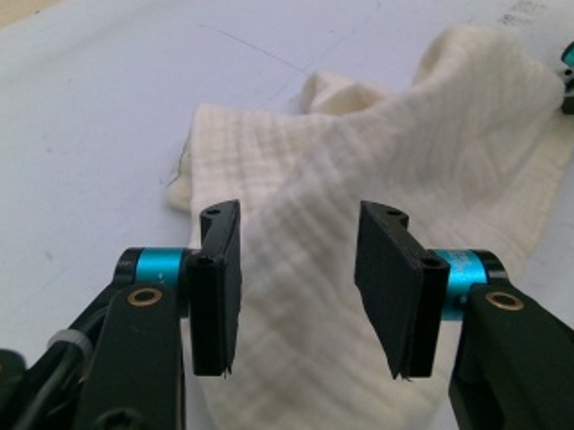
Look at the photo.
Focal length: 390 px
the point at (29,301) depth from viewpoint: 16.5 centimeters
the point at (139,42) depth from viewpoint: 27.9 centimeters
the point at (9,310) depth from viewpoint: 16.2 centimeters
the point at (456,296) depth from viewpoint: 7.9 centimeters
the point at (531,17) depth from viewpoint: 33.1 centimeters
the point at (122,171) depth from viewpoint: 21.0 centimeters
